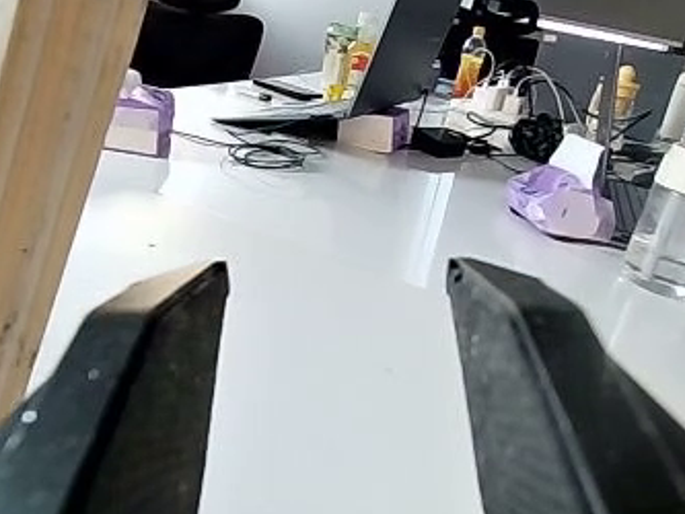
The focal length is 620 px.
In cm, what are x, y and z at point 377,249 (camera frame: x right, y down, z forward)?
(3.5, -0.7, 62.1)

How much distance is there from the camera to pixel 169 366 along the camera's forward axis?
0.077 metres

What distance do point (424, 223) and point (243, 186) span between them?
0.705 ft

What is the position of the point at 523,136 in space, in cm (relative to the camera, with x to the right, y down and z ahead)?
(33.1, -22.0, 112.6)

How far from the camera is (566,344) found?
0.070m

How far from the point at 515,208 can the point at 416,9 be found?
32.8 centimetres

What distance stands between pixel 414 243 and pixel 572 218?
0.732 ft

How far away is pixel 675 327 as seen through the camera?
0.580 m

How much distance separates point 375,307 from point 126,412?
0.447m

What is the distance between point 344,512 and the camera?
308 mm

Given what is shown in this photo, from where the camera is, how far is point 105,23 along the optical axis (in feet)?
0.456

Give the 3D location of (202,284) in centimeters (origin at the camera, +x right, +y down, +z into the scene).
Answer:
(-2.0, 0.4, 9.2)

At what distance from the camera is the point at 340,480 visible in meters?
0.326

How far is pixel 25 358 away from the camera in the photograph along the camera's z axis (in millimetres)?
170

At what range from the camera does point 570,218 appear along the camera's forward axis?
0.742 meters

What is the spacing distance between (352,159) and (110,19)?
793 mm

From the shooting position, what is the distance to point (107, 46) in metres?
0.143
